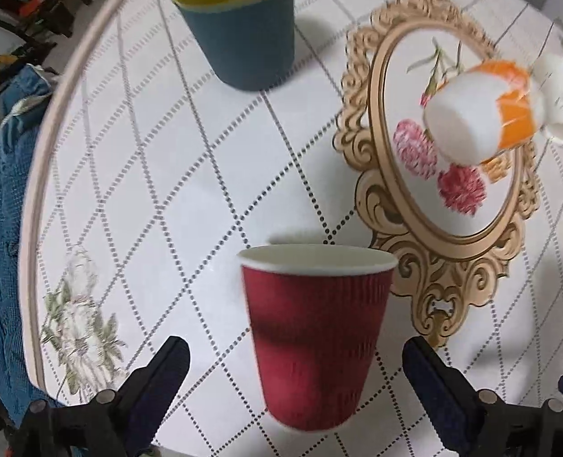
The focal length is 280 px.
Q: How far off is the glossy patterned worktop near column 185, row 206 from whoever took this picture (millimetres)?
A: 215
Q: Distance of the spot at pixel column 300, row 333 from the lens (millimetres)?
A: 119
